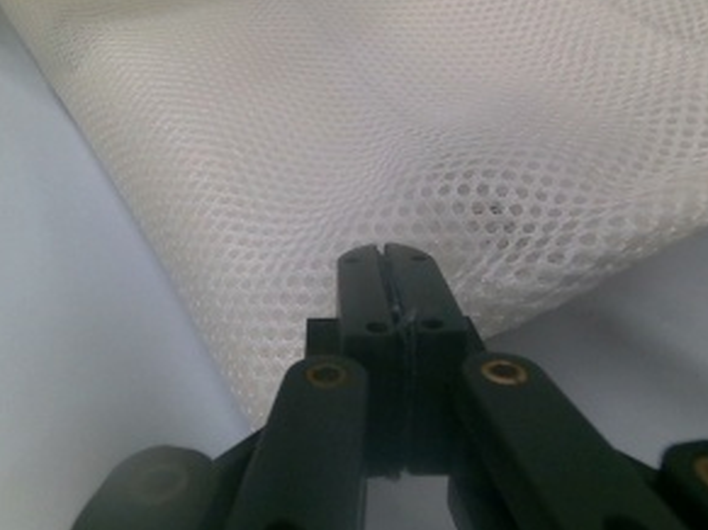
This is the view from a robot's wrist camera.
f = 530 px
How far is the point at (400, 336) from where the picture was taken? A rough figure will do.

From the lens, the point at (400, 336) is about 8cm away.

So how far away from us is the point at (1, 399) in this picture? A rough figure will do.

From the viewpoint of this photo, the point at (1, 399) is 17cm away.

How far does the camera sit from the point at (181, 44)? A rough figure will do.

From the lens, the point at (181, 44) is about 21cm away.

depth from camera for the point at (281, 27)
A rough figure will do.

The camera is separated from the point at (281, 27) by 21cm.

Determine whether the point at (538, 59) or the point at (645, 195) is closer to the camera.

In the depth comparison of the point at (538, 59) and the point at (645, 195), the closer one is the point at (645, 195).

